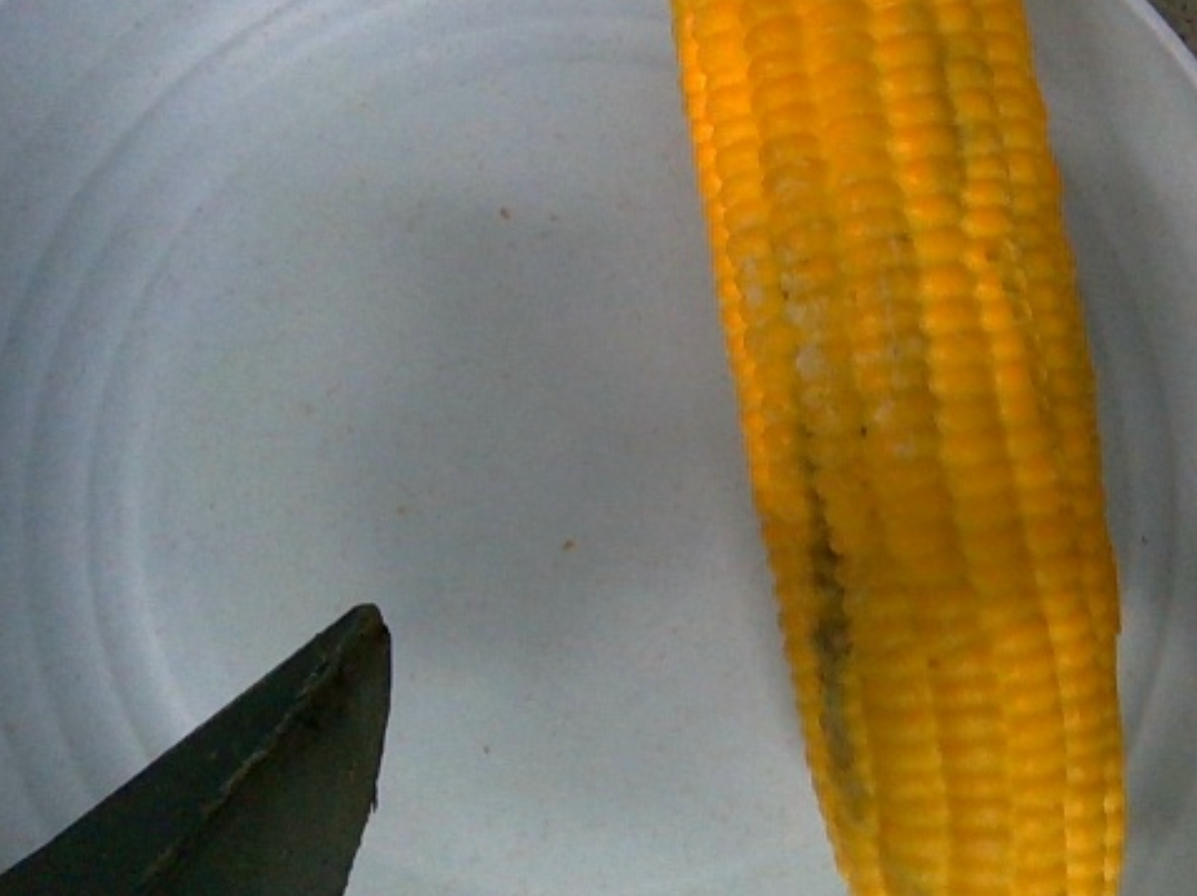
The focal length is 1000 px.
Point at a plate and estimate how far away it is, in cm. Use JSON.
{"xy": [311, 286], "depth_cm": 16.3}
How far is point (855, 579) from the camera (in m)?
0.120
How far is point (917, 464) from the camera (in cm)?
11.8
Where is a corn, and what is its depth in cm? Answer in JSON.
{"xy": [880, 186], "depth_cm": 12.1}
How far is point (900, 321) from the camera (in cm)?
11.8
